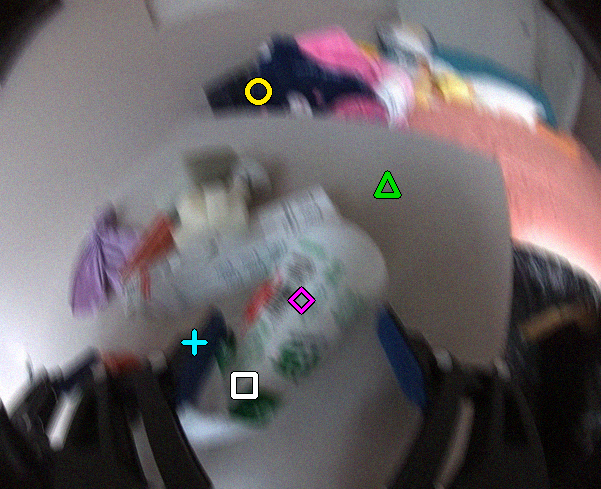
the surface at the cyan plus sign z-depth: 0.08 m
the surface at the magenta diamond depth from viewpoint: 0.09 m
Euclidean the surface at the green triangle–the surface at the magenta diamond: 0.13 m
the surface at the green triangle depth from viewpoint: 0.17 m
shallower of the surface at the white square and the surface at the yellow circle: the surface at the white square
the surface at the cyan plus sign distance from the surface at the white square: 0.03 m
